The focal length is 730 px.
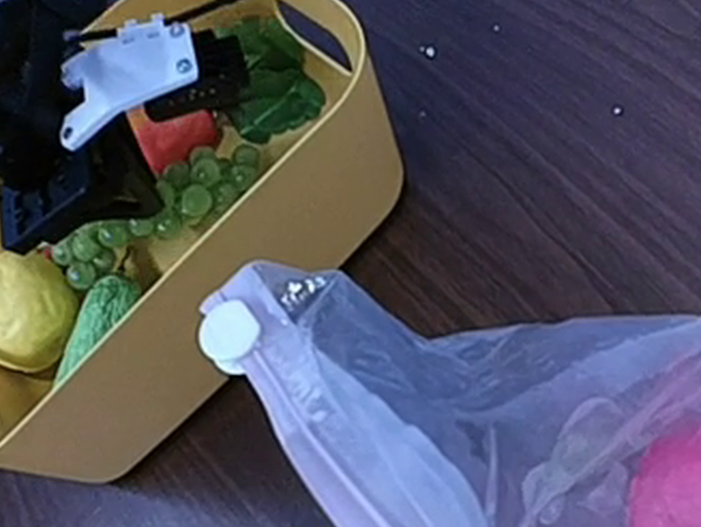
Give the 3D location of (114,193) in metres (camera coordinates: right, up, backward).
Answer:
(-0.115, 0.034, -0.343)

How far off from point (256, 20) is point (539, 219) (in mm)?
222

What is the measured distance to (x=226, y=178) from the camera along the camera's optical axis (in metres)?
0.466

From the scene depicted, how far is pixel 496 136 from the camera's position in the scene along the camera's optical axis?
17.00 inches

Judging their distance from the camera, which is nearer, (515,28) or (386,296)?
(386,296)

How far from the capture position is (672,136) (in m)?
0.389

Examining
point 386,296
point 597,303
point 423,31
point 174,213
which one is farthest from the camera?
point 423,31

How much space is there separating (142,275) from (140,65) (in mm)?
164

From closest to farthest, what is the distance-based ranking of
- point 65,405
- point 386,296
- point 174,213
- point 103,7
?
point 103,7 < point 65,405 < point 386,296 < point 174,213

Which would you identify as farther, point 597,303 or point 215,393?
point 215,393

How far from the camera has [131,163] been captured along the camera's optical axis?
0.390 m

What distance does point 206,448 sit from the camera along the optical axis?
1.333 feet

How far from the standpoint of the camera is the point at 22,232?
1.108 feet

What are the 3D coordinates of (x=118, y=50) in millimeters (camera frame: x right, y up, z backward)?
(-114, 102, -332)

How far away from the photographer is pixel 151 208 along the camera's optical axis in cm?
42.8

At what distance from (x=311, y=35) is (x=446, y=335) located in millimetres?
232

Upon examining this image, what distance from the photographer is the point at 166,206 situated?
449 mm

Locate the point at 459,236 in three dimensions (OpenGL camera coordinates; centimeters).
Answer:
(6.2, 1.5, -40.8)

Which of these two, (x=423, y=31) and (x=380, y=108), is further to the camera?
(x=423, y=31)

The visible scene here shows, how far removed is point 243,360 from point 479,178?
0.290m

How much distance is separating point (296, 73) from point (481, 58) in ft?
0.403

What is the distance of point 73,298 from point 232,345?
1.070ft

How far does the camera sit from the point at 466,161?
0.430m
